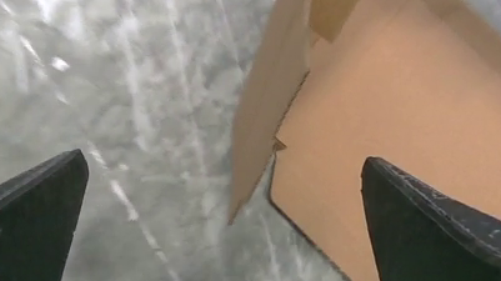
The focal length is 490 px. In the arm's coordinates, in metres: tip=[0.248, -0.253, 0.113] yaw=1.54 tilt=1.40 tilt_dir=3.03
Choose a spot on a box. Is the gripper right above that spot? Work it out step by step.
Box: pixel (371, 68)
Spot straight below the gripper: (143, 236)
Offset right in the picture ≈ 0.139 m
Offset up in the picture ≈ 0.127 m
Picture right, in the arm's axes = (cos(yaw), sin(yaw)) = (cos(1.54), sin(1.54)) = (0.031, 1.000)
Picture up, in the arm's axes = (-sin(yaw), cos(yaw)) = (-1.000, 0.031)
Move = offset right * picture right + offset up * picture up = 0.139 * (0.031, 1.000) + 0.127 * (-1.000, 0.031) = (-0.123, 0.143) m
Goal = tip + move = (0.248, -0.253) + (-0.123, 0.143) = (0.125, -0.110) m
Length of the move = sqrt((-0.123)^2 + 0.143^2) = 0.189 m
Lined up (within 0.02 m)? 0.189 >= 0.02, so no
